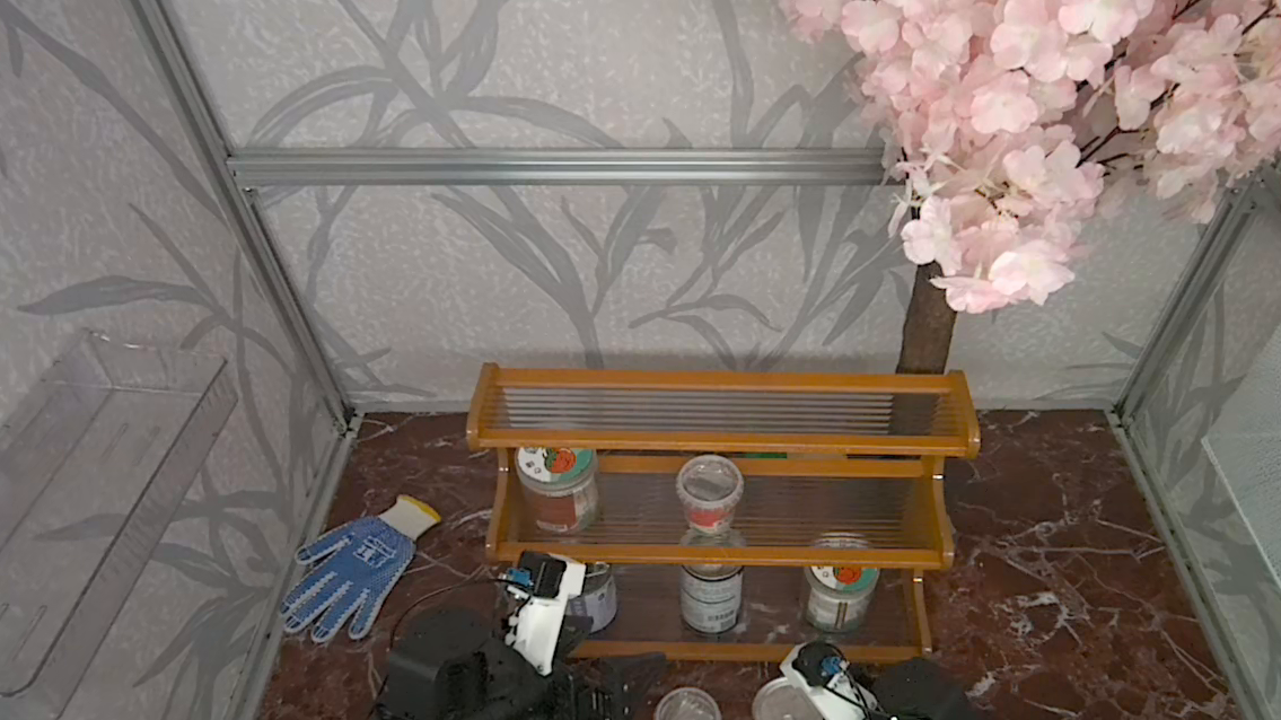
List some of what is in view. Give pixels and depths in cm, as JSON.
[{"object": "orange wooden three-tier shelf", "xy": [710, 515], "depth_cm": 87.3}, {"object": "brown tree trunk", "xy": [928, 333], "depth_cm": 90.3}, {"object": "clear seed jar middle shelf", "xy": [709, 485], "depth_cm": 86.8}, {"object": "blue white work glove", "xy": [352, 568], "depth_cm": 105.5}, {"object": "jar with red green lid", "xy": [560, 483], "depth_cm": 84.3}, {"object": "pink blossom tree crown", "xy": [1011, 77], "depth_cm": 51.6}]
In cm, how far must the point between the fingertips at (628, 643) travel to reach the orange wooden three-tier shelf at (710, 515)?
18.5
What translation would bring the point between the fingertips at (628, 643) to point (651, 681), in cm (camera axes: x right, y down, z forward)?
2.4, 2.2, -4.8
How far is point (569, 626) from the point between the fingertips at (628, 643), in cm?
6.0
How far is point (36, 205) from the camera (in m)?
0.717
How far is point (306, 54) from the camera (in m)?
0.883
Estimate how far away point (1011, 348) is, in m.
1.207
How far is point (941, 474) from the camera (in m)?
0.910
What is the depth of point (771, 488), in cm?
86.4
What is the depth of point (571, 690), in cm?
64.2
